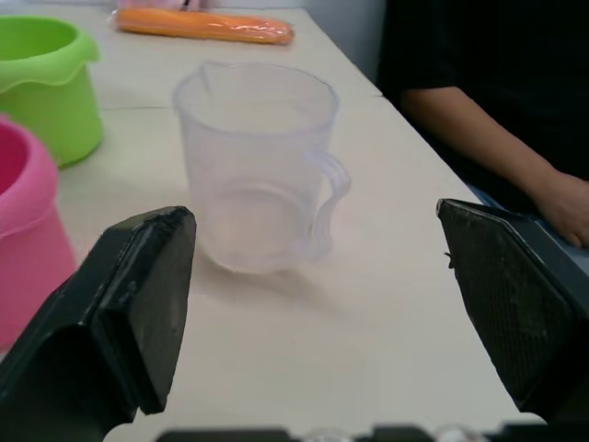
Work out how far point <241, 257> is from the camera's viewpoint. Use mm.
210 mm
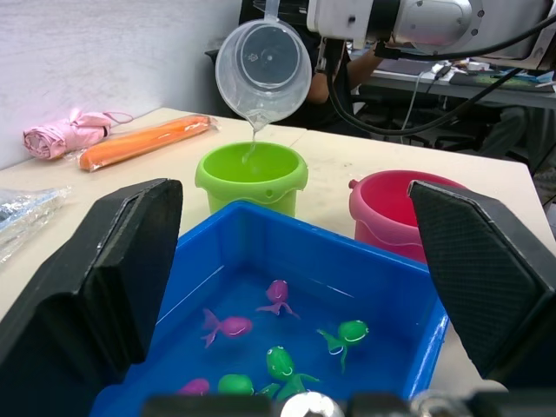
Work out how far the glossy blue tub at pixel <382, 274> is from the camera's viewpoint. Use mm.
245 mm
